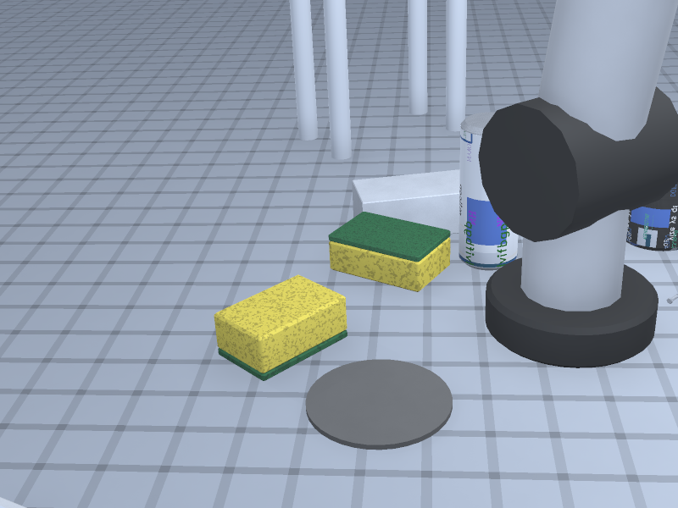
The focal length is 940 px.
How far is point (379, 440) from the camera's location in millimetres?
631

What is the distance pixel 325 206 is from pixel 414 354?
0.30m

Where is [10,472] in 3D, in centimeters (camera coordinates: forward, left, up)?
(62.5, 21.8, -14.5)

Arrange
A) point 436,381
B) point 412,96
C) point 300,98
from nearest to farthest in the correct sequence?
point 436,381, point 300,98, point 412,96

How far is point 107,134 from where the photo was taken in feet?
4.09

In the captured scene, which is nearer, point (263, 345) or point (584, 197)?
point (584, 197)

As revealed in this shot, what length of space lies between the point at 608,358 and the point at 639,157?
0.15 meters

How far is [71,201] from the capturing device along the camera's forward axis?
40.99 inches

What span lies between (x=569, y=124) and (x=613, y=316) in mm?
157

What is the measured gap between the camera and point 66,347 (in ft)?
2.51

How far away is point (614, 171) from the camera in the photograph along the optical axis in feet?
2.12

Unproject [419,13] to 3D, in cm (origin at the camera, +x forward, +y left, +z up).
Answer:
(119.9, -10.3, 30.6)

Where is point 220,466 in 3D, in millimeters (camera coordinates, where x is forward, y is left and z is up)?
(620, 78, -140)

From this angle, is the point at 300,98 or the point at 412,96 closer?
the point at 300,98

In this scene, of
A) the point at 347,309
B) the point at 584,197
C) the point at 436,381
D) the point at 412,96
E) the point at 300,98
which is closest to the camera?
the point at 584,197

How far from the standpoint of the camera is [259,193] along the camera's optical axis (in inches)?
40.88

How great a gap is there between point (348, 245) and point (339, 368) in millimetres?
162

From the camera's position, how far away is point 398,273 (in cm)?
82.1

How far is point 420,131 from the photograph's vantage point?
1.20 meters

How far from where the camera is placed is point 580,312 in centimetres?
70.8

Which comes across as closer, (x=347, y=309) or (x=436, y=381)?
(x=436, y=381)

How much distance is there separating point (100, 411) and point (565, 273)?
355 mm

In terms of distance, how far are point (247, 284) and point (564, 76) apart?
1.146 feet
